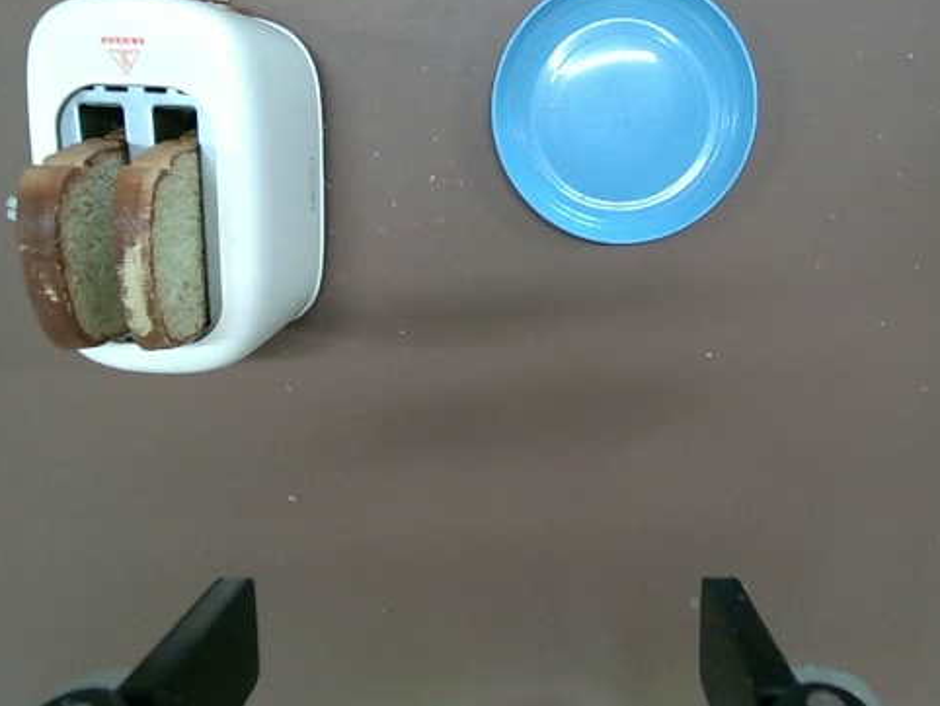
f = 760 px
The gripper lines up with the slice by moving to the left.
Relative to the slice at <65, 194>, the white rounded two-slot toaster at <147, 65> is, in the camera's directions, 0.02 meters to the right, 0.08 meters up and 0.04 meters forward.
